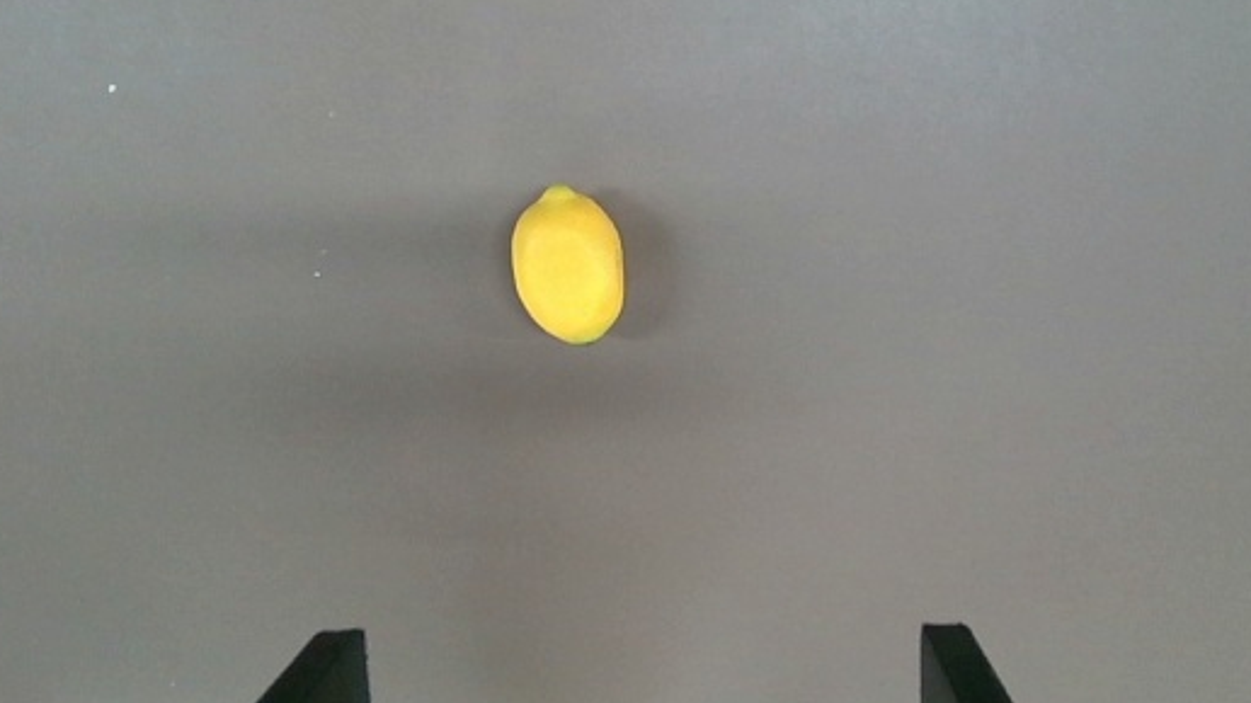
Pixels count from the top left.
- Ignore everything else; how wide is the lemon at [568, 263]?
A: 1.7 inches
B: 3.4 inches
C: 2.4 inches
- C
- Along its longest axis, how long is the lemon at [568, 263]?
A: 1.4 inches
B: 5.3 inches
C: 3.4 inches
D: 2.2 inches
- C
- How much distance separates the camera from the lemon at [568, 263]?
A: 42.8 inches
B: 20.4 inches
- B
